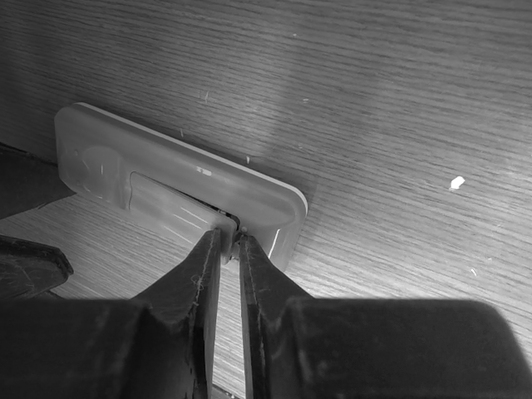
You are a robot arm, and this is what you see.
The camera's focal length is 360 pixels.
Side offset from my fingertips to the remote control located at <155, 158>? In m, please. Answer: left by 0.033 m
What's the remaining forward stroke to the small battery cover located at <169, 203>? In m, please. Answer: about 0.019 m
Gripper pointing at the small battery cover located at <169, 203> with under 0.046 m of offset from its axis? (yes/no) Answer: yes
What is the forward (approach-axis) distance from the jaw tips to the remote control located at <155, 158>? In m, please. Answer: about 0.034 m
